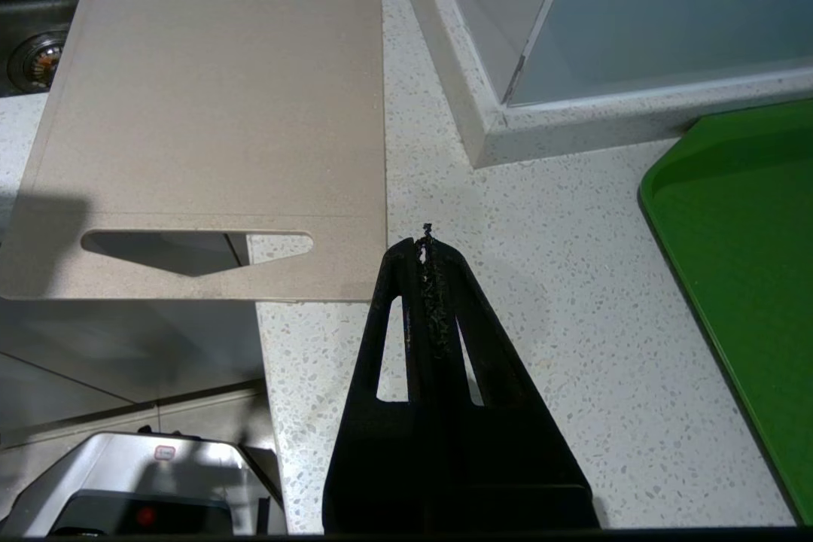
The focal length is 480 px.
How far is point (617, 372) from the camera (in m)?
0.30
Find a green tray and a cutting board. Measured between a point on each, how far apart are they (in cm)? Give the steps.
Green tray: at (750, 185), depth ≈ 35.9 cm
Cutting board: at (211, 132), depth ≈ 34.9 cm
Gap across the image ≈ 40.5 cm
Depth gap = 35.9 - 34.9 = 1.0 cm
Distance = sqrt(gap across the image^2 + depth gap^2) = sqrt(40.5^2 + 1.0^2) = 40.5 cm
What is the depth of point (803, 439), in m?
0.28
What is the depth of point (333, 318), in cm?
29.7
